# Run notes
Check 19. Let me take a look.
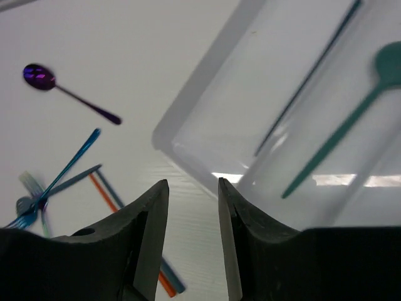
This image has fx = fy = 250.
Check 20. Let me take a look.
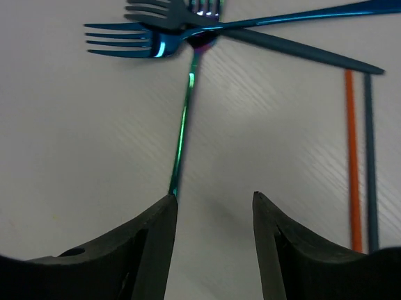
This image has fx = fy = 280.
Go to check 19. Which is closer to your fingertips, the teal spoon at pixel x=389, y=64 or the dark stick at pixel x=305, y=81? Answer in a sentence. In the comparison of the teal spoon at pixel x=389, y=64 and the dark stick at pixel x=305, y=81, the gripper's nearest is the dark stick.
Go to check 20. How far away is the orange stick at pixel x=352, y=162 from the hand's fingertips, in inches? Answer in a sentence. The distance from the fingertips to the orange stick at pixel x=352, y=162 is 3.9 inches.
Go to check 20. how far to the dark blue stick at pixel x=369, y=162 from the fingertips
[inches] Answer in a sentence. The dark blue stick at pixel x=369, y=162 sits 4.3 inches from the gripper's fingertips.
